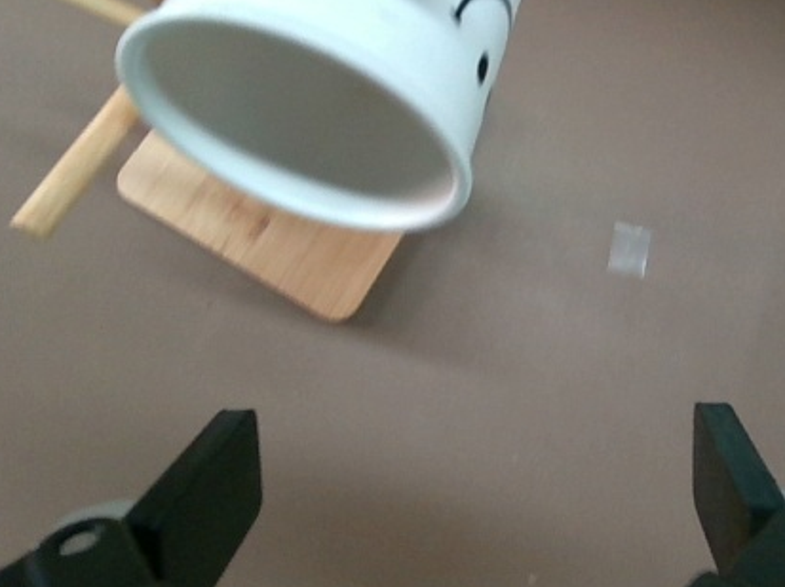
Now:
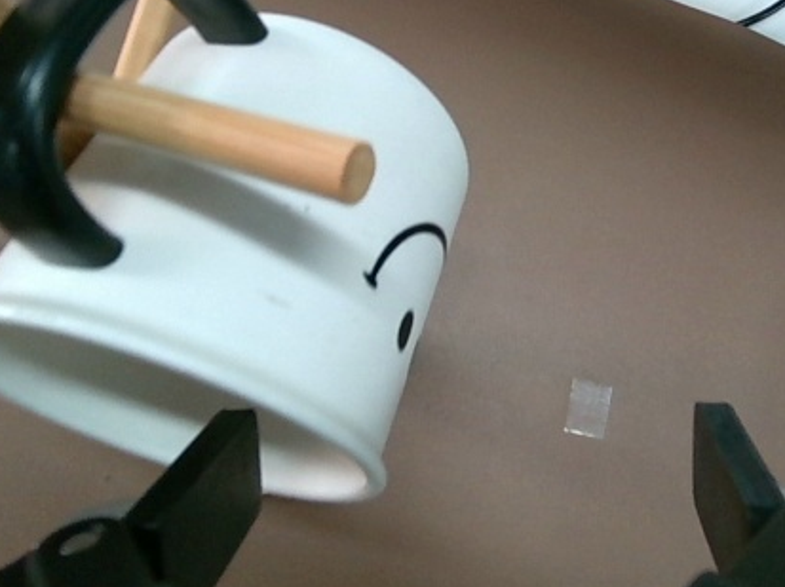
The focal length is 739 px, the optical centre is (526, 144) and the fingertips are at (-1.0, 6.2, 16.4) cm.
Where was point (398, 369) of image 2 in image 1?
[478, 100]
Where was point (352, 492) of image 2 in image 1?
[440, 213]
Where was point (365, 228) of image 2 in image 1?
out of view
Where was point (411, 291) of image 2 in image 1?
[486, 36]
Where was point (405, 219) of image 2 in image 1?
out of view
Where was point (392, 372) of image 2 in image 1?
[474, 99]
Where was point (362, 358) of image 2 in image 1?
[452, 71]
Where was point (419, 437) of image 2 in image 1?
[477, 272]
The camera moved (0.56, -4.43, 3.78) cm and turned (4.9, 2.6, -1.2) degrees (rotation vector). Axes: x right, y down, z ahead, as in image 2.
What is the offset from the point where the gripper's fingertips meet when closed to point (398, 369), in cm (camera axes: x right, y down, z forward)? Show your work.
Same point in image 1: (478, 100)
Lens distortion: small
Corrected for the turn = (478, 100) rotated by (-4.9, -2.6, 1.2) degrees = (445, 162)
Shift in y = 162 - 369 = -207 px
Pixels from centre = 162 - 144 = 18 px
Depth = (focal length * move down - pixels from centre * move ahead) / shift = (739 * (-4.43) - 18 * 3.78) / (-207) = (-3273.77 - 68.04) / (-207) = -3341.81 / (-207) = 16.1 cm
Right of the camera = (x - centre x) * depth / focal length = (398 - 526) * 16.1 / 739 = -2.8 cm
Down from the camera = (y - centre y) * depth / focal length = (369 - 144) * 16.1 / 739 = 4.9 cm
Offset = (right, down, depth) - fingertips = (-2.8, 4.9, 16.1) - (-1.0, 6.2, 16.4) = (-1.8, -1.3, -0.3) cm
Is that point where the fingertips would close? maybe
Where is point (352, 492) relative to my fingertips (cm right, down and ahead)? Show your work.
Same point in image 1: (440, 213)
Lens distortion: small
Corrected for the turn = (440, 213) rotated by (-4.9, -2.6, 1.2) degrees = (402, 276)
Shift in y = 276 - 492 = -216 px
Pixels from centre = 276 - 144 = 132 px
Depth = (focal length * move down - pixels from centre * move ahead) / shift = (739 * (-4.43) - 132 * 3.78) / (-216) = (-3273.77 - 498.96) / (-216) = -3772.73 / (-216) = 17.5 cm
Right of the camera = (x - centre x) * depth / focal length = (352 - 526) * 17.5 / 739 = -4.1 cm
Down from the camera = (y - centre y) * depth / focal length = (492 - 144) * 17.5 / 739 = 8.2 cm
Offset = (right, down, depth) - fingertips = (-4.1, 8.2, 17.5) - (-1.0, 6.2, 16.4) = (-3.1, 2.0, 1.1) cm
Is that point where the fingertips would close? no
